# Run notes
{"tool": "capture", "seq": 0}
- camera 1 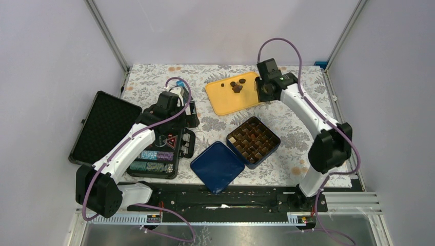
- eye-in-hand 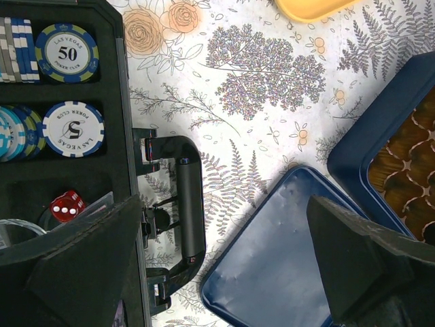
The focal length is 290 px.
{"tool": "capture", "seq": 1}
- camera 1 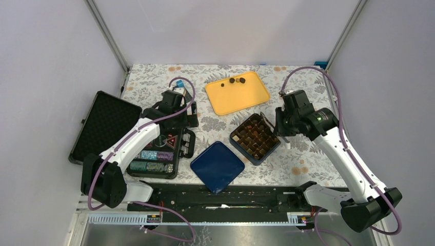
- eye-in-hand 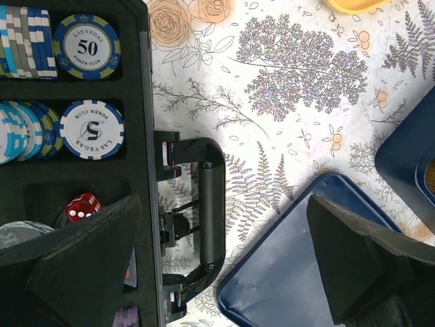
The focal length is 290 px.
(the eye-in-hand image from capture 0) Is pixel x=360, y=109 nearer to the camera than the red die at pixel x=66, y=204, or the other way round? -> red die at pixel x=66, y=204
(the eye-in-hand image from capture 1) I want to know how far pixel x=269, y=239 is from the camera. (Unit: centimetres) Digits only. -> 29.3
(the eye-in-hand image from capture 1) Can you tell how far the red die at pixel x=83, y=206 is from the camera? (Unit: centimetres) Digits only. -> 20.3
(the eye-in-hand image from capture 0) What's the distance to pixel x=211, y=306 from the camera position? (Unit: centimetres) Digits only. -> 31.0
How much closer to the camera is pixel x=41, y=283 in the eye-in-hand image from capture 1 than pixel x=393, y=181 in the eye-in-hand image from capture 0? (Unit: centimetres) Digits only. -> 24.8
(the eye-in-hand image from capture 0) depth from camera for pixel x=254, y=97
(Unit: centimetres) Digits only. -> 29.3
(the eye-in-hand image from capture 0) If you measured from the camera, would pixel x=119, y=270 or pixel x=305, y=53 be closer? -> pixel x=119, y=270
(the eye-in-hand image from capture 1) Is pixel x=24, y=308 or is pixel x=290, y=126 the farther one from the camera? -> pixel x=290, y=126
